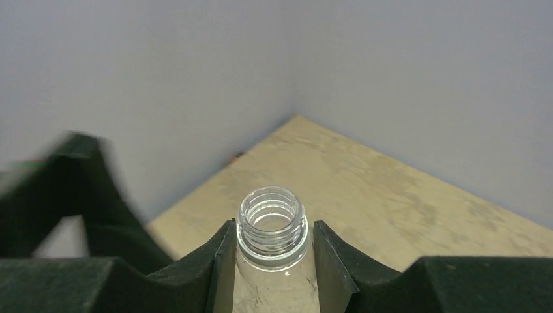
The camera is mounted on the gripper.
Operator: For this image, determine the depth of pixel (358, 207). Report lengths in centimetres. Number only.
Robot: 57
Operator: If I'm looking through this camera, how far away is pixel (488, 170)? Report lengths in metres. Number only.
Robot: 0.52
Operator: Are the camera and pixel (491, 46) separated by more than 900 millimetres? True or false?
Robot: False.
